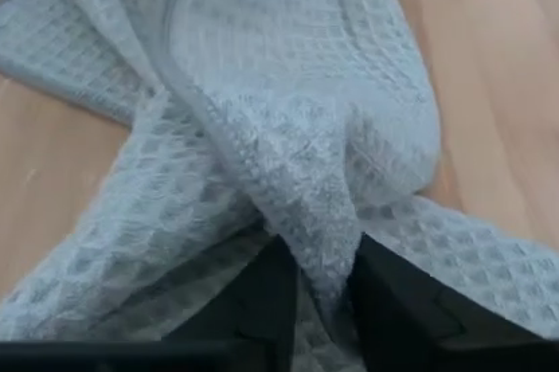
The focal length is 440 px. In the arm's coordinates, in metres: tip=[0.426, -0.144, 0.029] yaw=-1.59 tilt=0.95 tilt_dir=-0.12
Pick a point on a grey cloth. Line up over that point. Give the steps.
Grey cloth: at (254, 62)
Going straight down, the gripper lands at: (323, 254)
Offset right in the image ≈ -0.020 m
Offset up in the image ≈ 0.061 m
Image right, in the arm's axes = (cos(yaw), sin(yaw)) = (cos(-1.59), sin(-1.59)) = (-0.019, -1.000)
Image up, in the arm's axes = (-sin(yaw), cos(yaw)) = (1.000, -0.019)
Move = offset right × image right + offset up × image up = -0.020 × (-0.019, -1.000) + 0.061 × (1.000, -0.019) = (0.061, 0.019) m
New position = tip + move = (0.426, -0.144) + (0.061, 0.019) = (0.487, -0.125) m
Length of the move = √(0.061² + 0.019²) = 0.064 m
Already lined up (within 0.02 m)? 0.064 ≥ 0.02, so no
